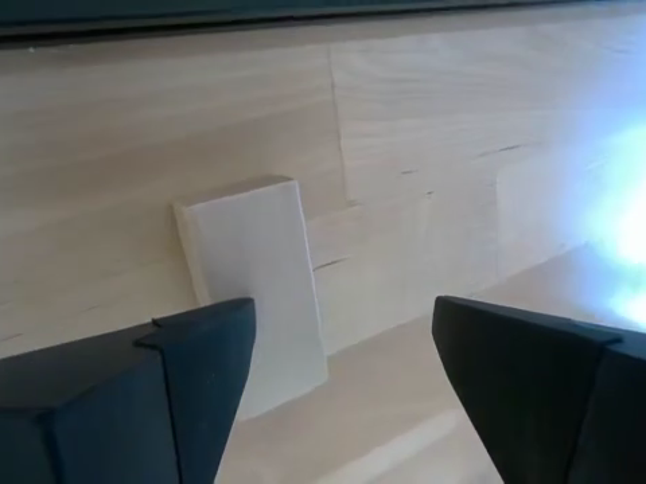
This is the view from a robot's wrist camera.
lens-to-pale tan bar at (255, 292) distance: 10 centimeters
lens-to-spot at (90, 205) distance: 9 centimeters
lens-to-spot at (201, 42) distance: 10 centimeters
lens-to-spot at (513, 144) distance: 15 centimeters
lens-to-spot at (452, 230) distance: 15 centimeters
